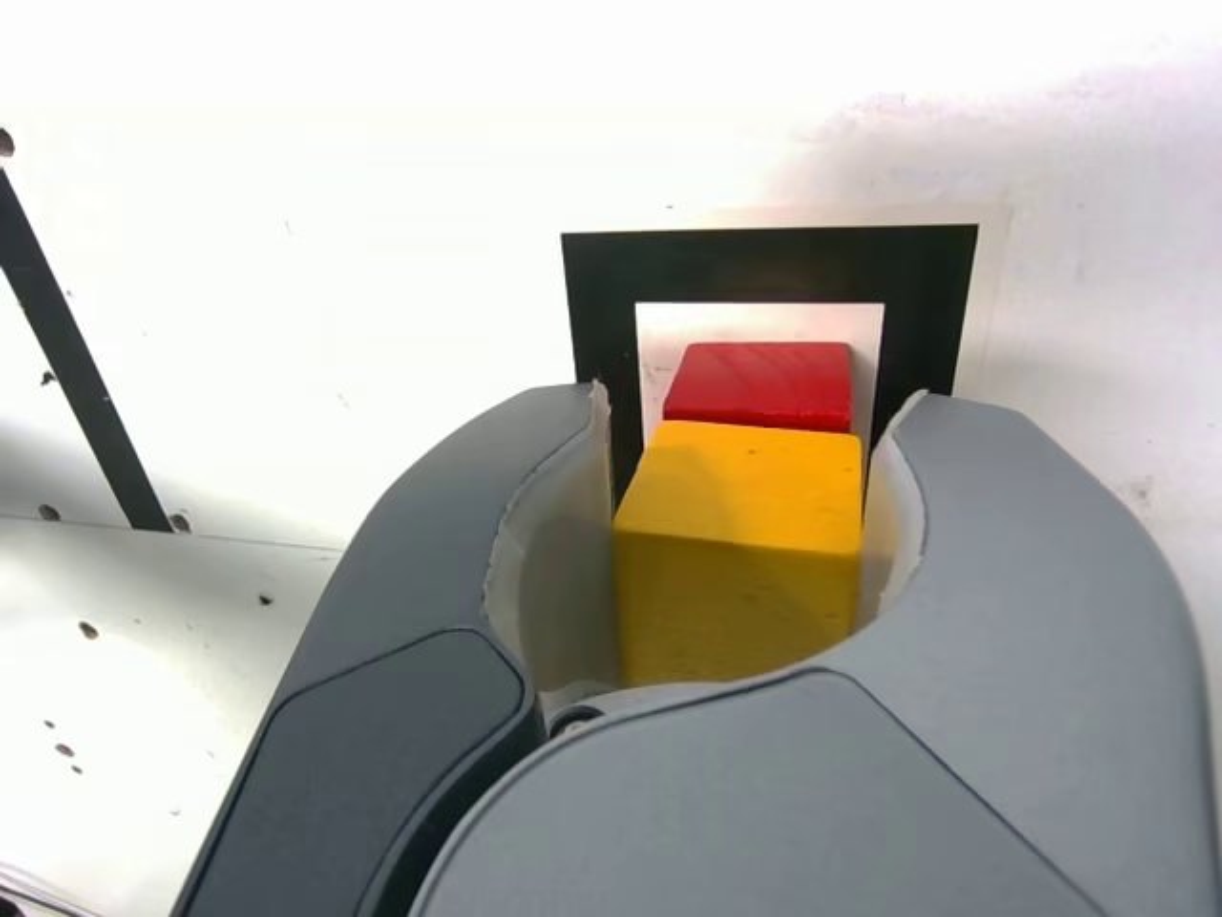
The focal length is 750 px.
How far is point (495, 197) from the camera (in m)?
0.188
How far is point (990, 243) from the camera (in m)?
0.166
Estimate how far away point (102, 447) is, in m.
0.270
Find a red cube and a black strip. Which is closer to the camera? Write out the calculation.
Red cube: pixel (795, 386), depth ≈ 16.5 cm
Black strip: pixel (83, 390), depth ≈ 25.8 cm
Comparison: 16.5 < 25.8
Closer to the camera: red cube
